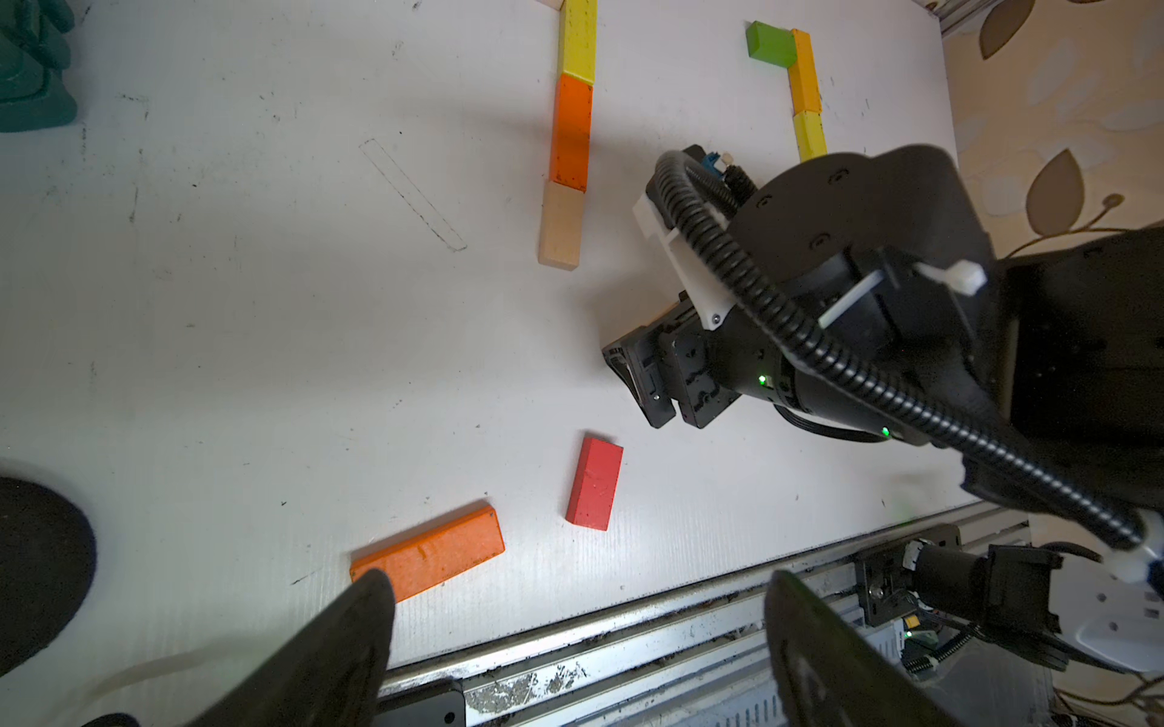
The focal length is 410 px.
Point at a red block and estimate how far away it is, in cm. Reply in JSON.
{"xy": [595, 483], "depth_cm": 30.1}
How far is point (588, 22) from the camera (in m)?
0.343
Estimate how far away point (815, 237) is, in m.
0.155
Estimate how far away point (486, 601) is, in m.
0.274
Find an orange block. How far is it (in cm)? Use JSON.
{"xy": [428, 553], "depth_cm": 25.1}
